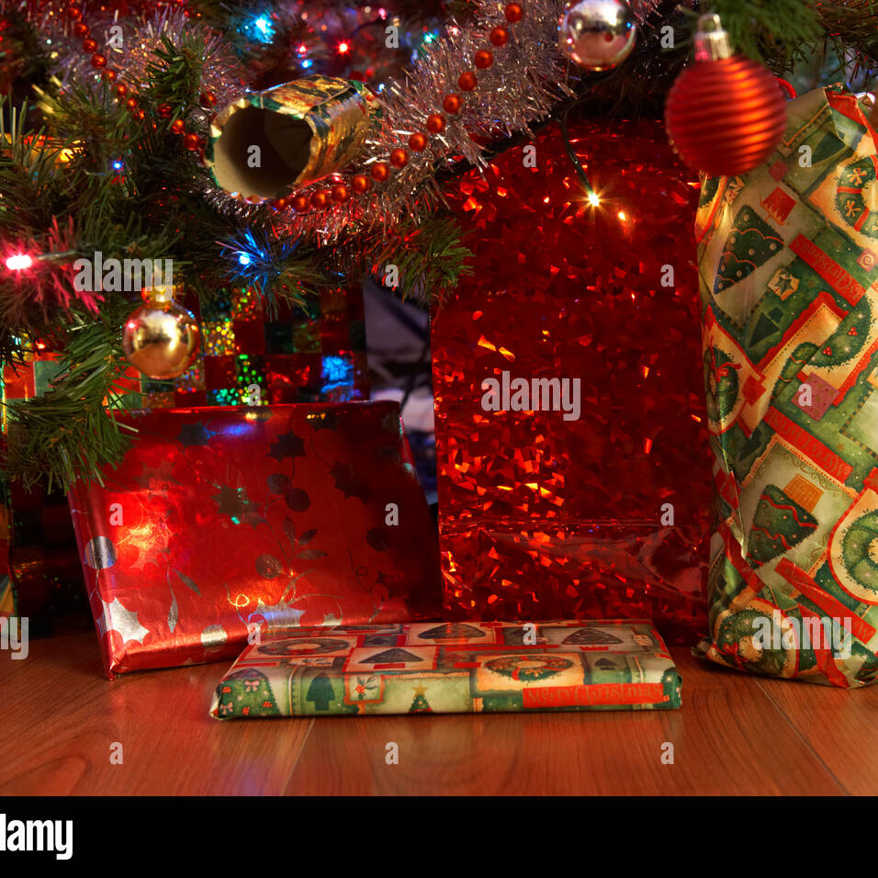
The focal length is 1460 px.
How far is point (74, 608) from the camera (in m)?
1.072
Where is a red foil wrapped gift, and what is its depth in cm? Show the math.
Position in the image: (597, 343)
Edge pixels: (571, 615), (579, 124)
Size in pixels = sqrt((579 - 571)^2 + (615 - 124)^2) = 491 px
Actual size: about 33.6 cm
Depth = focal length * actual size / size in pixels = 1460 * 33.6 / 491 = 99.9 cm
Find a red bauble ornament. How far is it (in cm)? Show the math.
Position in the image: (723, 107)
Edge pixels: (710, 16), (734, 175)
Size in pixels = sqrt((734 - 710)^2 + (175 - 16)^2) = 161 px
Actual size: about 7.8 cm
Depth = focal length * actual size / size in pixels = 1460 * 7.8 / 161 = 70.7 cm
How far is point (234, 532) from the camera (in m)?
1.005
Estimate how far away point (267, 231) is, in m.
0.949
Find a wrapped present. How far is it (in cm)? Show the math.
Position in the image: (816, 406)
Edge pixels: (806, 95), (821, 679)
Size in pixels = sqrt((821 - 806)^2 + (679 - 95)^2) = 584 px
Actual size: about 35.0 cm
Depth = focal length * actual size / size in pixels = 1460 * 35.0 / 584 = 87.5 cm
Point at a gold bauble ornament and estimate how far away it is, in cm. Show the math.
Position in the image: (161, 336)
Edge pixels: (157, 287), (164, 380)
Size in pixels = sqrt((164 - 157)^2 + (380 - 287)^2) = 93 px
Actual size: about 5.2 cm
Depth = focal length * actual size / size in pixels = 1460 * 5.2 / 93 = 81.6 cm
